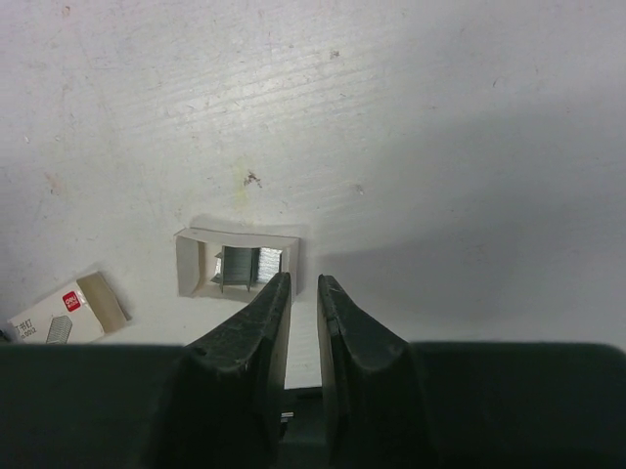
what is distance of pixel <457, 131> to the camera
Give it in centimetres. Approx. 14.7 centimetres
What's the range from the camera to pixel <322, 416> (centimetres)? Approx. 19.6 centimetres
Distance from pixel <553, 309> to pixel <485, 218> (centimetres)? Approx. 4.9 centimetres
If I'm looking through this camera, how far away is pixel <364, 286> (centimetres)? Approx. 17.1 centimetres
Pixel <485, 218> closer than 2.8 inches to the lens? No
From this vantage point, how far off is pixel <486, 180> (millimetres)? Approx. 150 millimetres
